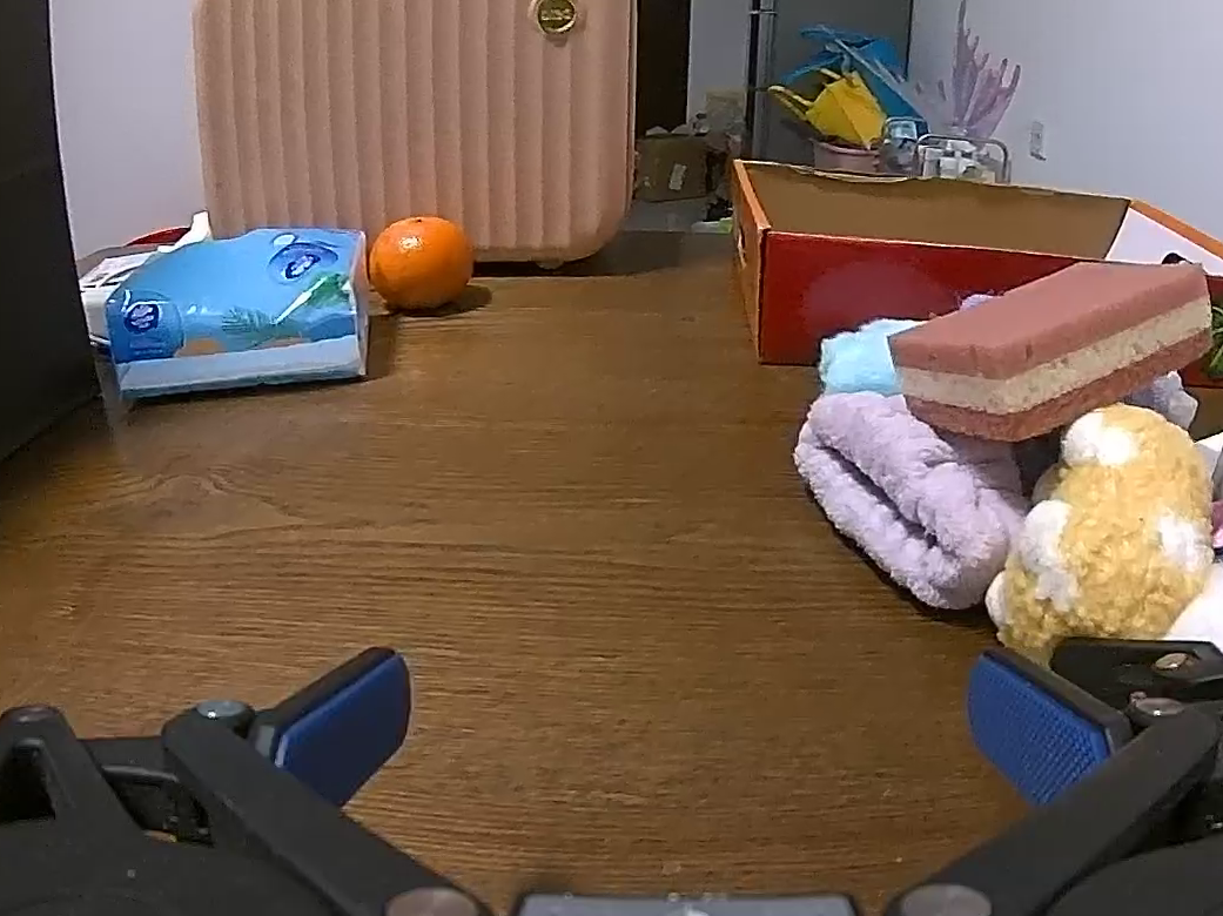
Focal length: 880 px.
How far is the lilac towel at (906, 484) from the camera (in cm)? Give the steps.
Actual size ≈ 4.7 cm
Opposite edges: (870, 558), (933, 432)
Apparent size = sqrt((933 - 870)^2 + (558 - 432)^2) = 141 px
Depth = focal length * actual size / apparent size = 880 * 4.7 / 141 = 29.3 cm
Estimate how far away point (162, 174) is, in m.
2.48
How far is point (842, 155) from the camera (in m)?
2.66
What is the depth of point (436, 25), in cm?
49.5
